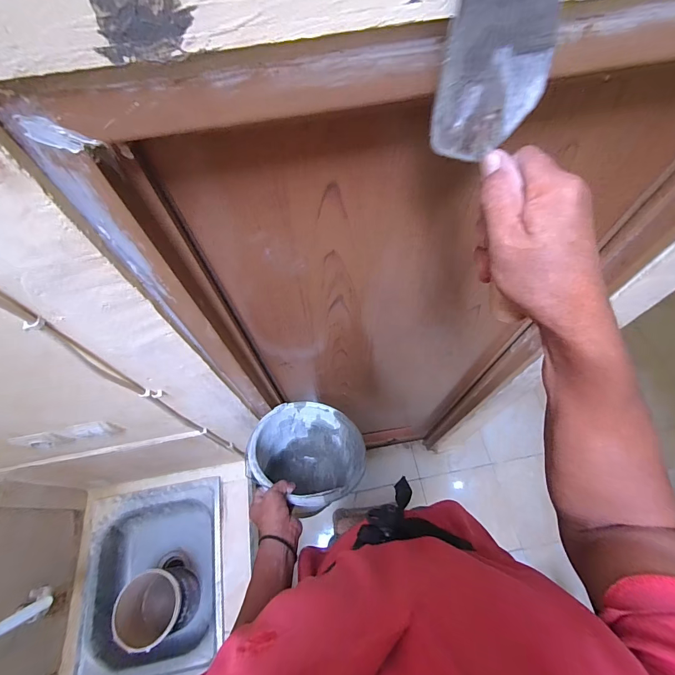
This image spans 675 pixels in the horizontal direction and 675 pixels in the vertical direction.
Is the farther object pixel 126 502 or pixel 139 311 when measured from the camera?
pixel 126 502

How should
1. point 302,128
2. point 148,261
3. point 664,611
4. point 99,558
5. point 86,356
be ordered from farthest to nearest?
point 99,558 > point 86,356 > point 148,261 > point 302,128 > point 664,611

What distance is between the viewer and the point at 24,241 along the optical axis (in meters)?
0.29

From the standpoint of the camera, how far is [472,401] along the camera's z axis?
116.5cm

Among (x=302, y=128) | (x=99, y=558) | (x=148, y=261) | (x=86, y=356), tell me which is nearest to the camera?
(x=302, y=128)

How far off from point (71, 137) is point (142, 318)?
213 millimetres

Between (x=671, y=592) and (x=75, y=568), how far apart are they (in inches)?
52.50

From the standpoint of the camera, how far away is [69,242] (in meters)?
0.30

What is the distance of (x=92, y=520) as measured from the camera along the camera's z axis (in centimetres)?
106.0

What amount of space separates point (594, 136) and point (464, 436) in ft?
5.58

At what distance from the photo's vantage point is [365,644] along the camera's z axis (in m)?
0.23

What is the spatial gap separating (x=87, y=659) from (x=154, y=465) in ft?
1.59

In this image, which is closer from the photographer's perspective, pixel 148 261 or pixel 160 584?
pixel 148 261

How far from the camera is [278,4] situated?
19.2 cm

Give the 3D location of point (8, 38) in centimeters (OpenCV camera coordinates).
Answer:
(-17.6, -15.9, 18.5)

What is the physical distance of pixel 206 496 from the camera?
1112 mm

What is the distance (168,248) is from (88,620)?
1185 mm

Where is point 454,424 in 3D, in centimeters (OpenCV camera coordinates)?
(45.3, 33.5, 134.3)

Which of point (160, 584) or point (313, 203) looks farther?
point (160, 584)

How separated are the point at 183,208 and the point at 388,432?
1639 millimetres

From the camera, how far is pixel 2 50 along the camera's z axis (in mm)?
188

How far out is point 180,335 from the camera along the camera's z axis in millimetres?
473

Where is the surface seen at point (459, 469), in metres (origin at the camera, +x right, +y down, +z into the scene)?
(0.645, 0.695, 1.833)
